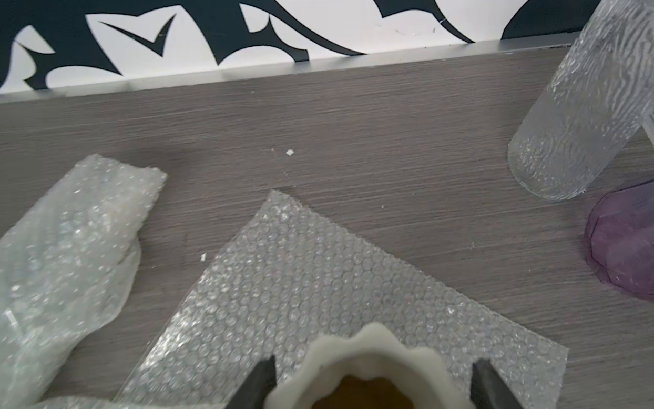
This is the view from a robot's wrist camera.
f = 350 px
<question>is the spot at pixel [260, 52] further away than 19 cm from cam
True or false?</question>
<answer>true</answer>
<question>Is it the spot at pixel [287, 96] or the spot at pixel [553, 87] that's closer to the camera?</question>
<answer>the spot at pixel [553, 87]</answer>
<question>Say how far the spot at pixel [296, 87] is from the spot at pixel [238, 51]. Report lengths in centimetres.</question>
<answer>8.8 cm</answer>
<question>What's the spatial distance between the spot at pixel [553, 87] and the spot at pixel [450, 220] in centimetres?</question>
<answer>13.9 cm</answer>
<question>Could you check which is nearer to the camera, the spot at pixel [450, 220] or the spot at pixel [238, 51]?</question>
<answer>the spot at pixel [450, 220]</answer>
<question>I want to know how far the spot at pixel [296, 87] is from the camera. Report lengths in centimetres.</question>
<answer>42.7 cm</answer>
